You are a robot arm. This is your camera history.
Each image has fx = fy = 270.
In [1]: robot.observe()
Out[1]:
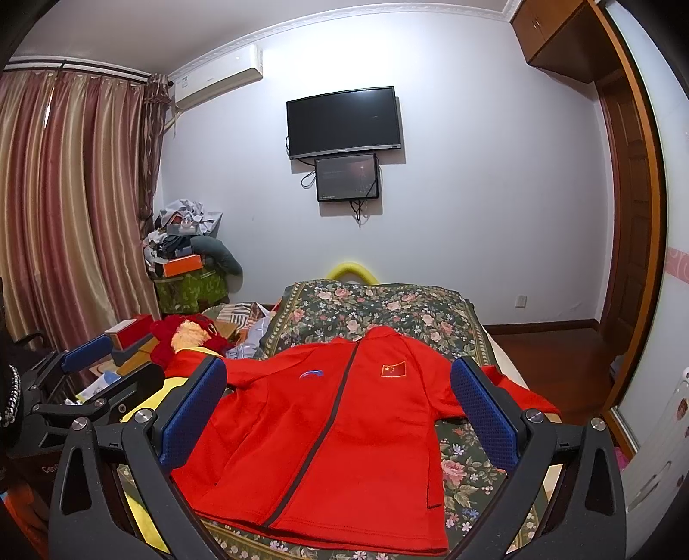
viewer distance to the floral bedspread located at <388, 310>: 0.92 metres
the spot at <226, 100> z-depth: 1.57 metres
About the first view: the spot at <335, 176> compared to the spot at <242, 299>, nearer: The spot at <335, 176>
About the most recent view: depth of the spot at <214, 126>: 1.66 metres
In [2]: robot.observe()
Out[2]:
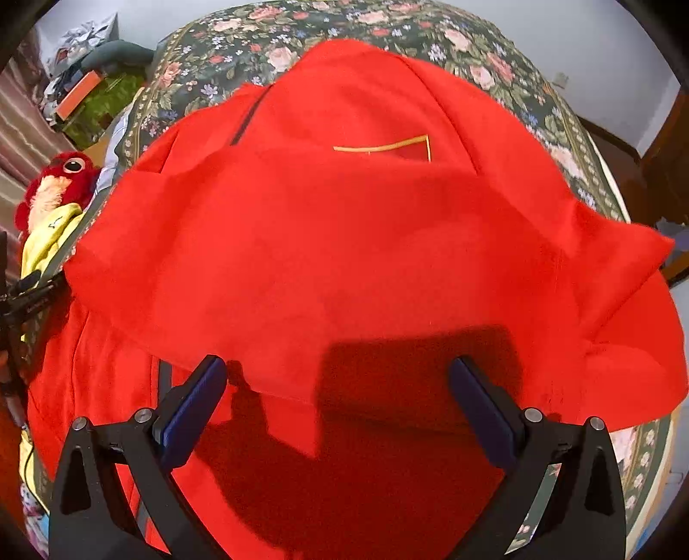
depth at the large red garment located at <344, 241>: 0.12 metres
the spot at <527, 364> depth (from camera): 0.09 metres
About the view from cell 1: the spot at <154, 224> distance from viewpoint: 1.85 metres
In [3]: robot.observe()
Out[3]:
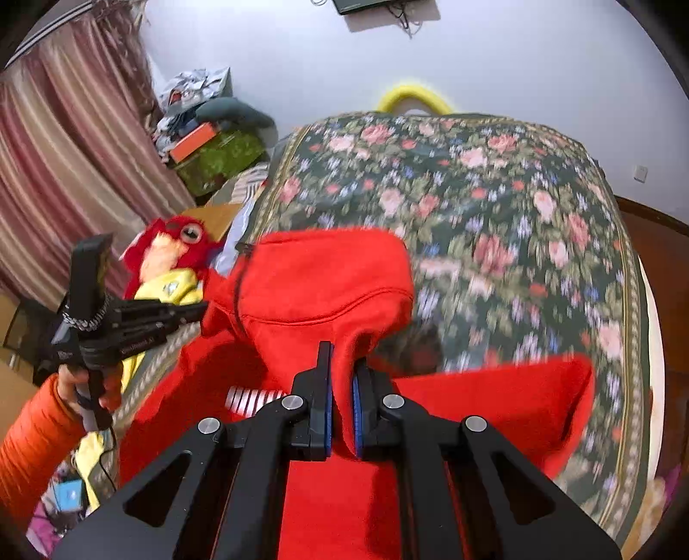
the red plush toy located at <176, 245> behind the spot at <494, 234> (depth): 0.29 metres
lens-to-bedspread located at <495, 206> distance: 0.30 metres
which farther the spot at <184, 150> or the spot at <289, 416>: The spot at <184, 150>
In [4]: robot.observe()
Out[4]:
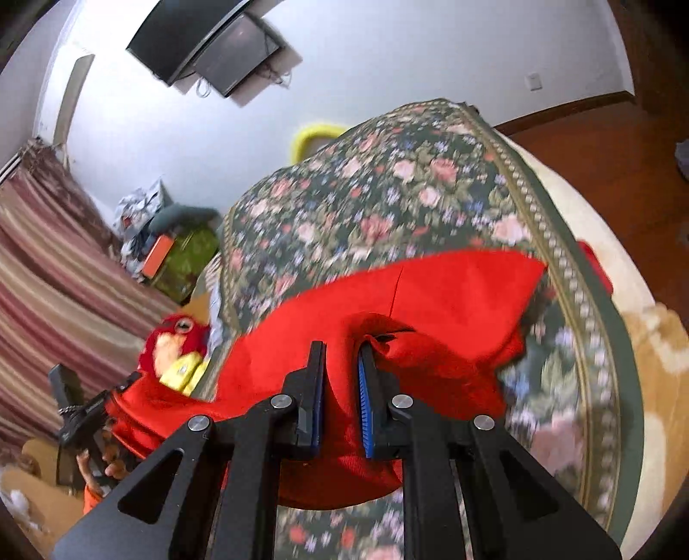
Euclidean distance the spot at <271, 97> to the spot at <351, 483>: 1.42 metres
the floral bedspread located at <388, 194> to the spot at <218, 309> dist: 0.51 metres
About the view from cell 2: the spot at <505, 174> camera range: 0.13 metres
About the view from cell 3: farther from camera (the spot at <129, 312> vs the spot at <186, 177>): The spot at <186, 177>
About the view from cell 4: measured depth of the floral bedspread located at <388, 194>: 0.41 metres
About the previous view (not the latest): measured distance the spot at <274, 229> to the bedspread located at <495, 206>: 0.37 metres
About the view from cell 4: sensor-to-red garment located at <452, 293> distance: 0.23 metres
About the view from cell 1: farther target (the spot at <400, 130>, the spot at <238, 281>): The spot at <238, 281>
